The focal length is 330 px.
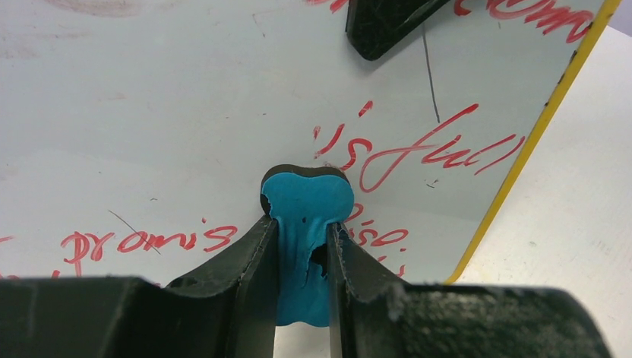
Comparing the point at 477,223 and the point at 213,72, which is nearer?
the point at 213,72

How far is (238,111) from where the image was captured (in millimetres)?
114

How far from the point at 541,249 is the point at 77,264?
0.293 meters

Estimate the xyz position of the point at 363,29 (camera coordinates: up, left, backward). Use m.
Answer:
(0.044, -0.014, -0.098)

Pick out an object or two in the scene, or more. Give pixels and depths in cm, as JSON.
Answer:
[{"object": "blue-and-black eraser", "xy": [306, 195], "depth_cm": 12.4}]

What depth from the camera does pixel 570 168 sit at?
0.951 ft

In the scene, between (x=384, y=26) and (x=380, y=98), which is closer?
(x=384, y=26)

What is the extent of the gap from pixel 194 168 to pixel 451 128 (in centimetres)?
10.3

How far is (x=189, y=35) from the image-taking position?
9.7 centimetres

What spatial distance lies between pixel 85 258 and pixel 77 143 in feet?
0.210

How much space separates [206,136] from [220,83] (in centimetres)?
2.1

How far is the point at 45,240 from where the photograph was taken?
0.449 feet

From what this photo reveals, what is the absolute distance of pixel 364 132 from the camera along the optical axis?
127 millimetres

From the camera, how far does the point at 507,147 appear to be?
0.144 m

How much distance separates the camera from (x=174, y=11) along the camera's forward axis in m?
0.094

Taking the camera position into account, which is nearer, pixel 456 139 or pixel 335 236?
pixel 335 236

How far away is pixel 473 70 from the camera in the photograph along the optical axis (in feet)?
0.388

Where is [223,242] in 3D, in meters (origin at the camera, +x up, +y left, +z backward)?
(-0.029, 0.043, -0.151)
